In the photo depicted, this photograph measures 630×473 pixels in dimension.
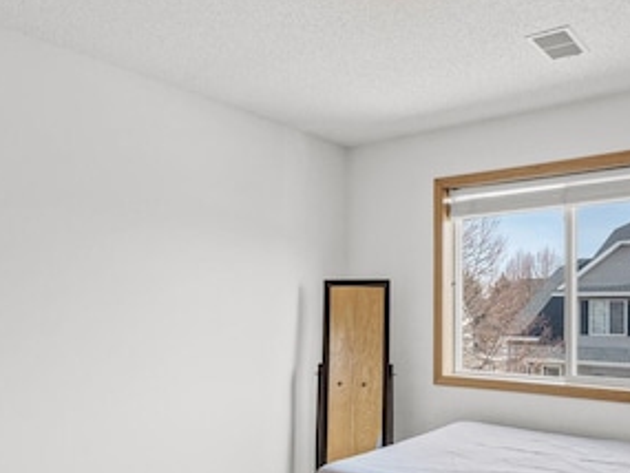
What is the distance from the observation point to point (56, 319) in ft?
9.63

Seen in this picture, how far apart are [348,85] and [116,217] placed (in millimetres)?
1339

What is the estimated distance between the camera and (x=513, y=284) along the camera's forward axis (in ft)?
12.1

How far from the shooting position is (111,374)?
309 centimetres

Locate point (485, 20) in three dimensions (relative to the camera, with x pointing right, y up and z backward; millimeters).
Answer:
(704, 862, -2563)

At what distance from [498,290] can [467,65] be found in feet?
4.73

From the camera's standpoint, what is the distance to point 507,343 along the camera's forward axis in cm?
366

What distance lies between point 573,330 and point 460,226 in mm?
1006

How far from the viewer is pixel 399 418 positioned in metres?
3.95

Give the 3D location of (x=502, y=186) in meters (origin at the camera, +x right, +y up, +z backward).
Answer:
(1.15, 0.29, -3.68)

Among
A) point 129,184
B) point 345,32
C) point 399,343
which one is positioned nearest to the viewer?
point 345,32

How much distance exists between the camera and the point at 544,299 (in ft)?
11.5

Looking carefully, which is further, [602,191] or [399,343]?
[399,343]

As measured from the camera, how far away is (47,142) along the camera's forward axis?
3002 mm

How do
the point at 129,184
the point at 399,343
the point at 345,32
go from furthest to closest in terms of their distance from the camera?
the point at 399,343 → the point at 129,184 → the point at 345,32

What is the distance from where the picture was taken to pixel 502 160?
12.0ft

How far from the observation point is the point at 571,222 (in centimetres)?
343

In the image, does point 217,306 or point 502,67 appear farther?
point 217,306

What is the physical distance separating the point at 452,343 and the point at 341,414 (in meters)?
0.84

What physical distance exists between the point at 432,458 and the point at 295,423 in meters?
1.53

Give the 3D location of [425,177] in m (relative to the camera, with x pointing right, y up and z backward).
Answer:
(0.74, 0.37, -4.04)

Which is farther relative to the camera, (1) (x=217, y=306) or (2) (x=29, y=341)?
(1) (x=217, y=306)

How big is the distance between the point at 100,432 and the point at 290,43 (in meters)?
2.01
